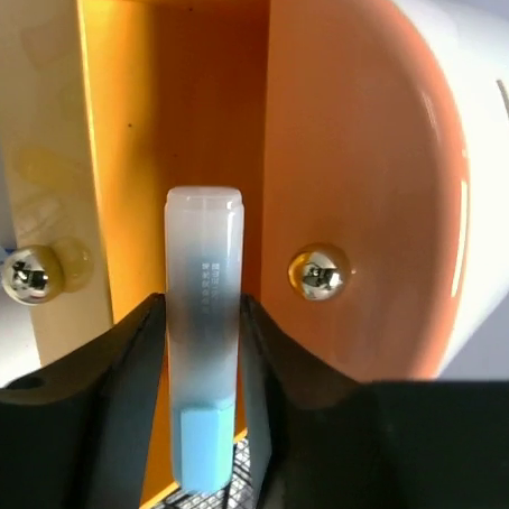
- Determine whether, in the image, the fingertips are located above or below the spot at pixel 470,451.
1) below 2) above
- 2
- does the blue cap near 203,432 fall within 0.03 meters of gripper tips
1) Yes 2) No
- 2
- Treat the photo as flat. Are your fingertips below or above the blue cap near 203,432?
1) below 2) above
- 2
